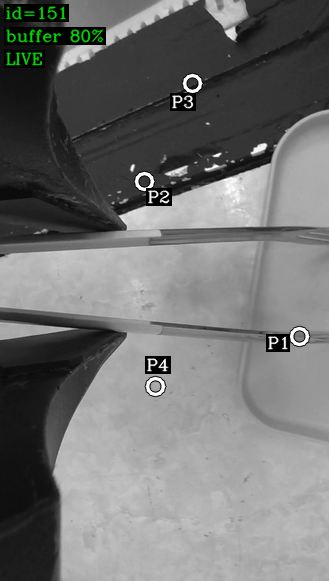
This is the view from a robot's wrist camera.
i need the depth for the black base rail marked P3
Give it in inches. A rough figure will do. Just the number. 8
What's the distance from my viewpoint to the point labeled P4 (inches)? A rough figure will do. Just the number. 10
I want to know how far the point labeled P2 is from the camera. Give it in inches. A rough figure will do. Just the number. 9
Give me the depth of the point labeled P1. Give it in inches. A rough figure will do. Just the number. 8
